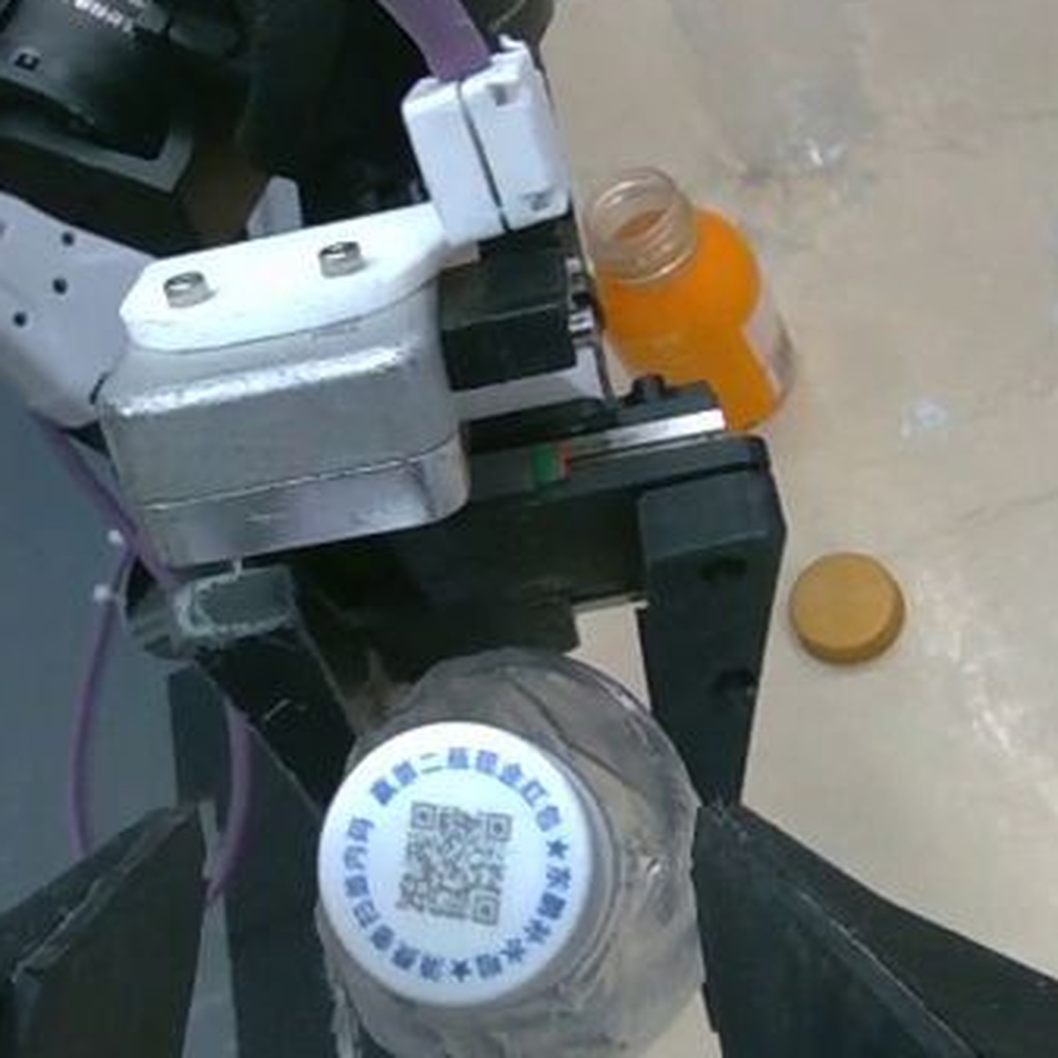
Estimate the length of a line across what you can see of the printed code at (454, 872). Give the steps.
Physical span ≈ 1.1 cm
Opposite edges: (447, 919), (464, 810)
Apparent span = √((464 - 447)² + (919 - 810)²) = 110 px
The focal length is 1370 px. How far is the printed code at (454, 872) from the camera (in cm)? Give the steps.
Depth = focal length × physical span / apparent span = 1370 × 1.1 / 110 = 13.7 cm
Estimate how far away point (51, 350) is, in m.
0.485
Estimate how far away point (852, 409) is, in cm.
54.0
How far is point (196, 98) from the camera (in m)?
0.277
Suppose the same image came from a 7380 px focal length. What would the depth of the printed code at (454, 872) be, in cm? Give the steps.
Depth = focal length × physical span / apparent span = 7380 × 1.1 / 110 = 73.8 cm
